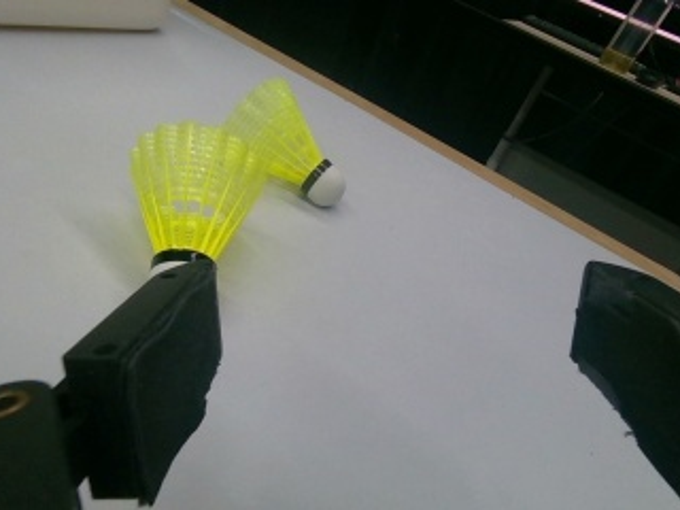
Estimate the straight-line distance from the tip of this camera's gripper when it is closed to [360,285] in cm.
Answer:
14.3

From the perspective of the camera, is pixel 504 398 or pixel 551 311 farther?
pixel 551 311

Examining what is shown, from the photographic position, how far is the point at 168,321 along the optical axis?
7.4 centimetres

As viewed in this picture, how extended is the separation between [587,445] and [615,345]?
165 mm

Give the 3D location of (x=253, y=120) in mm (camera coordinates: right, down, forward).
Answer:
(-51, -80, 277)

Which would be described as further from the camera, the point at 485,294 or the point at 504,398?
the point at 485,294

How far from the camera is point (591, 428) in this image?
224mm

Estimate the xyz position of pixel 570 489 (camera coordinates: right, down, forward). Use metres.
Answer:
(0.098, 0.100, 0.192)

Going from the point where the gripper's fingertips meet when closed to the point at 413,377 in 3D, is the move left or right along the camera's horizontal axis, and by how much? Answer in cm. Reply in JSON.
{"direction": "right", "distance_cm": 2.1}

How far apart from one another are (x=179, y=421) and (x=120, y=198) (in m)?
0.20

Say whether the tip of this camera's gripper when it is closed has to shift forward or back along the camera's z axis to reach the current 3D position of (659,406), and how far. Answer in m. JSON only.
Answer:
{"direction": "back", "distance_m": 0.039}

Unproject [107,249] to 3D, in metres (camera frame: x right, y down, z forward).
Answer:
(-0.107, -0.002, 0.216)

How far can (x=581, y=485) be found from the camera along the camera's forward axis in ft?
0.64

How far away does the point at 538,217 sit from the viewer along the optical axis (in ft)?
1.35

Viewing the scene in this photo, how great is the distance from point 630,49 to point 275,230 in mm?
1218

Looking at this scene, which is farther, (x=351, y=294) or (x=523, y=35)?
(x=523, y=35)

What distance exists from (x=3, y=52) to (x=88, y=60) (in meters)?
0.05

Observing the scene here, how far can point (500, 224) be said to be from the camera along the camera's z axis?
0.38m

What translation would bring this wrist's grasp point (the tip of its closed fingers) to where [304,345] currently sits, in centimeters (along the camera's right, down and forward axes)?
(-2.8, 3.4, 9.7)

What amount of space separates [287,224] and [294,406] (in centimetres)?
12.4

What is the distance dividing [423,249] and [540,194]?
153.3 centimetres

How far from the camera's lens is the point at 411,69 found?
160.8 cm

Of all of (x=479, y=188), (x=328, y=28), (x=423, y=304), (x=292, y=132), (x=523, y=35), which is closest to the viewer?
(x=423, y=304)

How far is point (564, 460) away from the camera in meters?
0.20

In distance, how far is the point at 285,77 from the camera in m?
0.48

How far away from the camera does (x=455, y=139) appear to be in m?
1.70

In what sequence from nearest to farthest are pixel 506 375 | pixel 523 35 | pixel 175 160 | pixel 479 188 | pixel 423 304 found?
pixel 175 160, pixel 506 375, pixel 423 304, pixel 479 188, pixel 523 35
